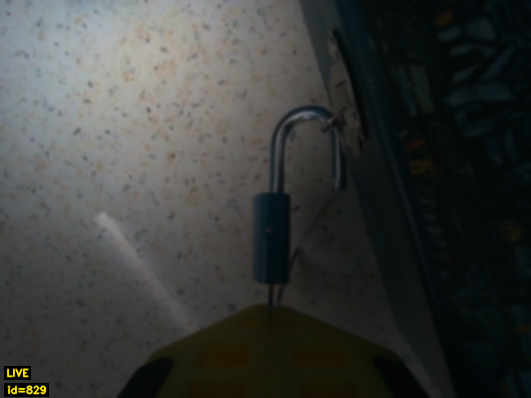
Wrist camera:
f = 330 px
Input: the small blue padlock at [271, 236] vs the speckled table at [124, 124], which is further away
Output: the speckled table
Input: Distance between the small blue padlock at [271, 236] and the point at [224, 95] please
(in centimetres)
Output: ~7.3 centimeters
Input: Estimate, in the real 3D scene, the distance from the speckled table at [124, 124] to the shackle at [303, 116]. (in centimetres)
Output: ~9.0 centimeters
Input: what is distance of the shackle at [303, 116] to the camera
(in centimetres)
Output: ~8.8 centimeters
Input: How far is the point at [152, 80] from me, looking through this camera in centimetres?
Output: ~14.0 centimeters
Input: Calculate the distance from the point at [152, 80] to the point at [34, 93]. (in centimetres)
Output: ~5.9 centimeters
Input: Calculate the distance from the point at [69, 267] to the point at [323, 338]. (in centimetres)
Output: ~12.5 centimeters
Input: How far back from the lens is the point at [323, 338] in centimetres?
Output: ~7.2 centimeters
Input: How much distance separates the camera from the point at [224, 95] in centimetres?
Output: ~13.5 centimeters
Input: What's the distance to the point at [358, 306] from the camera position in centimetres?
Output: ~12.6 centimeters
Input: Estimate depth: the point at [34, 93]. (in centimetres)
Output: ~14.9 centimeters
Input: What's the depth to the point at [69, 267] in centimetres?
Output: ~14.6 centimeters
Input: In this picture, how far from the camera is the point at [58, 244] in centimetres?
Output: ~14.7 centimeters
